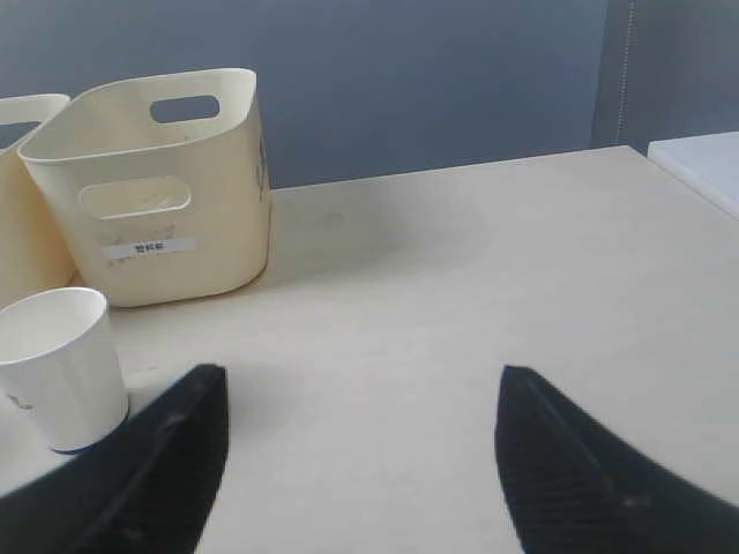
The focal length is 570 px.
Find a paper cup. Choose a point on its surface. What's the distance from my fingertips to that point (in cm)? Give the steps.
Where the fingertips would meet: at (364, 404), depth: about 12.0 cm
Paper cup: at (64, 364), depth: about 32.1 cm
Forward = object depth - fingertip depth = 32.1 - 12.0 = 20.1 cm
Right of the fingertips: about -16.9 cm
Down from the fingertips: about 3.0 cm
Total distance = sqrt(forward^2 + right^2 + down^2) = sqrt(20.1^2 + (-16.9)^2 + 3.0^2) = 26.4 cm
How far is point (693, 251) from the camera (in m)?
0.49
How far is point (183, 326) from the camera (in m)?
0.47
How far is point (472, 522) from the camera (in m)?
0.30
